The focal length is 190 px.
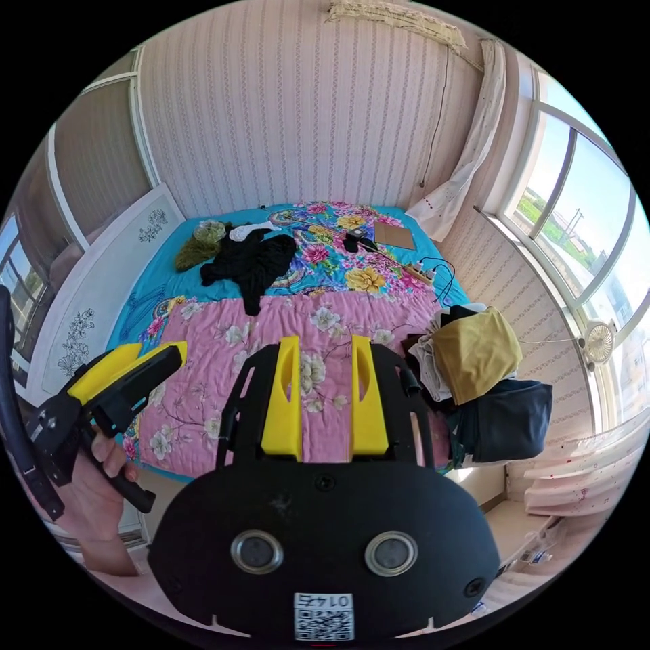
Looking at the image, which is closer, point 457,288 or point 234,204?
point 457,288

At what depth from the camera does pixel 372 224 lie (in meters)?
1.210

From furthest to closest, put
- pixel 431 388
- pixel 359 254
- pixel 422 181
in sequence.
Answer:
pixel 422 181 → pixel 359 254 → pixel 431 388

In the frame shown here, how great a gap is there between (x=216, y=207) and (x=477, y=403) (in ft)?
6.844

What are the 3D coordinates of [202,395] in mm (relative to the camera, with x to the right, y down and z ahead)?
(-457, 231, 591)

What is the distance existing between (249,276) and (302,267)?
279 millimetres

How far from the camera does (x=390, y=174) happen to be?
1179 mm

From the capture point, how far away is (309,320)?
2.533ft

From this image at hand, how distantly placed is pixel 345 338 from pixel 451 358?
39.1 cm

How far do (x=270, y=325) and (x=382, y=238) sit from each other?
2.976 feet

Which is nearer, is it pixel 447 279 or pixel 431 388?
pixel 431 388

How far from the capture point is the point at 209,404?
57.9 cm

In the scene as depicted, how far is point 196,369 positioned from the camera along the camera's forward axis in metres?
0.646

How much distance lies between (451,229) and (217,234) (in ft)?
6.440

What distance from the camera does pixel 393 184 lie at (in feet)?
4.112

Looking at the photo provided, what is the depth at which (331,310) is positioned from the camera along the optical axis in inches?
31.54

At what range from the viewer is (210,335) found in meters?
0.718

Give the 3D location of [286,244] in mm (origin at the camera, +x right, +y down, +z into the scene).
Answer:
(-227, -498, 998)

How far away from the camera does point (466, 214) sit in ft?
3.920

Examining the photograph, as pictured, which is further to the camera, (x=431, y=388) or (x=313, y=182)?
(x=313, y=182)

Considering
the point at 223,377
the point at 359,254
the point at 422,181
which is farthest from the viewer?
the point at 422,181

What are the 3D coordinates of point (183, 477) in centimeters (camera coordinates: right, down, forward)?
(-52.0, 52.2, 44.9)

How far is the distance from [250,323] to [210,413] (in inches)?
15.08
